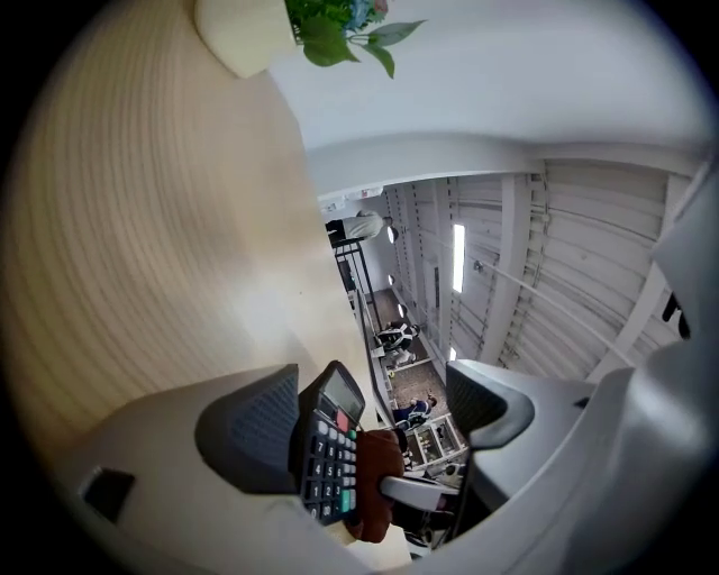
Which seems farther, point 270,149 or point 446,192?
point 446,192

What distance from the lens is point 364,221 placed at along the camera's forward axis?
8.335 ft

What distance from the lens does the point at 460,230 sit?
2274mm

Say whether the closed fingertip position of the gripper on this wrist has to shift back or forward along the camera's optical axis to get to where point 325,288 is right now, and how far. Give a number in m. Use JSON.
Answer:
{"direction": "forward", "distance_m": 0.263}

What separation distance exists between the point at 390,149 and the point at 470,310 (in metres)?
3.665

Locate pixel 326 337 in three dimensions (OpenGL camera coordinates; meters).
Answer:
(-0.079, -0.098, -0.284)

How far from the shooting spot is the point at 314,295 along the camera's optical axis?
281 millimetres

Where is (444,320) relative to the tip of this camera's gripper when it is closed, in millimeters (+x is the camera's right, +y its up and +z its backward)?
(2012, -1013, -4290)

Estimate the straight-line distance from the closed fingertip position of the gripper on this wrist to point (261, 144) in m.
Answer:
0.280

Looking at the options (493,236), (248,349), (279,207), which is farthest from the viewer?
(493,236)

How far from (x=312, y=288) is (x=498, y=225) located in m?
2.866

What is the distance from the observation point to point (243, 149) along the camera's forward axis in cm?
12.0

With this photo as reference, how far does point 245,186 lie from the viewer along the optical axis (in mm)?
126

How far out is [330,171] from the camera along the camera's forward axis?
3.073 feet

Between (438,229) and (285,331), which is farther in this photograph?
(438,229)

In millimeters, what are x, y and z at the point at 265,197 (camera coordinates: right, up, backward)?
(-123, 99, -166)

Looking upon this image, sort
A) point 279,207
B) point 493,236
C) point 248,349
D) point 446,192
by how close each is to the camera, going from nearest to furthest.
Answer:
point 248,349 → point 279,207 → point 493,236 → point 446,192

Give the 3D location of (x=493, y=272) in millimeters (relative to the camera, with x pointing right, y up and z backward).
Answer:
(2084, 167, -2512)

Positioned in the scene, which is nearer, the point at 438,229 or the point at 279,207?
the point at 279,207

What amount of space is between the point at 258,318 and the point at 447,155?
4.640 ft

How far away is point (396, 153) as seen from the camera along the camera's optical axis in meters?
0.936

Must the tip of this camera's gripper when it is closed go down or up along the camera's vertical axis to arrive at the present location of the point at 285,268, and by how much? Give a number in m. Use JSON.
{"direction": "up", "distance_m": 0.069}

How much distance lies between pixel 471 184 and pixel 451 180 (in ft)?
1.929

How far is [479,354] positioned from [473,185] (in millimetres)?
3595

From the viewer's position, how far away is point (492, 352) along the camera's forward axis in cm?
263.6

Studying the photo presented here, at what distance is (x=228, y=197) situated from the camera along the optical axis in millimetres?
101

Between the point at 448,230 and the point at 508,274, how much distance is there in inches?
75.81
